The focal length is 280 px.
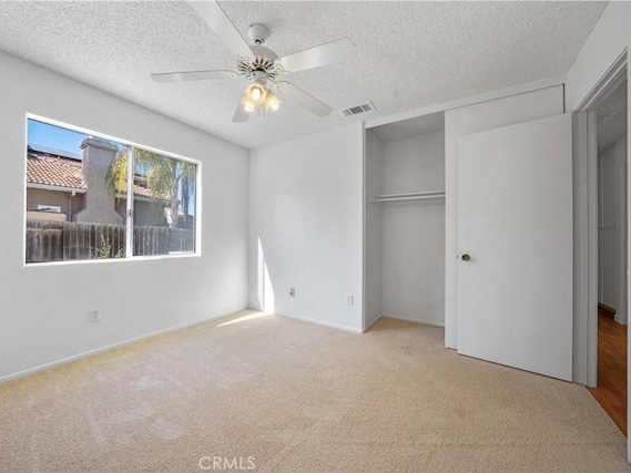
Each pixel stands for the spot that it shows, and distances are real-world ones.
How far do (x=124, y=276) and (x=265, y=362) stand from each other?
5.67 feet

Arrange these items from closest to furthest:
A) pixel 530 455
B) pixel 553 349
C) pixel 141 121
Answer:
pixel 530 455 → pixel 553 349 → pixel 141 121

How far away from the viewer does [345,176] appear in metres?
3.50

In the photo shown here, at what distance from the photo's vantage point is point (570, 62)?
2.21 m

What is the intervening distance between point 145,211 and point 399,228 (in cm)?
323

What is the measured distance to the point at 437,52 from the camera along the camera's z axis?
6.91 feet

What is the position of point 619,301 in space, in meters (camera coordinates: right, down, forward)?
(3.99, 0.86, 3.73)

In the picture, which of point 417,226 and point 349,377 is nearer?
point 349,377

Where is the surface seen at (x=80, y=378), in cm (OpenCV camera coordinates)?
(-187, 113, 220)

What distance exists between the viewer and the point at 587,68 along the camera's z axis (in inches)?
78.4

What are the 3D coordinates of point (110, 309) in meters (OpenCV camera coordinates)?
(-2.04, 0.73, 2.75)

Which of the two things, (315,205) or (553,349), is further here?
(315,205)

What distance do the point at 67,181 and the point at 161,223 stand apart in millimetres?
977

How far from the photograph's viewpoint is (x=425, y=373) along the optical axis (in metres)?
2.34

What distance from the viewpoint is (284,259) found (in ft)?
13.2

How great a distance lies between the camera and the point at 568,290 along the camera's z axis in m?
2.21

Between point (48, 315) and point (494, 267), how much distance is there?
3889 mm

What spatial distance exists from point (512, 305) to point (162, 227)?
375cm

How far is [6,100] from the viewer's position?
82.7 inches

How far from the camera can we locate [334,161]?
3582 mm

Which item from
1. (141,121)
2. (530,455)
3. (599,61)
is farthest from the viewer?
(141,121)

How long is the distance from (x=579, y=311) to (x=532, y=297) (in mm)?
306

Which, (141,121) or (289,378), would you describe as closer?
(289,378)
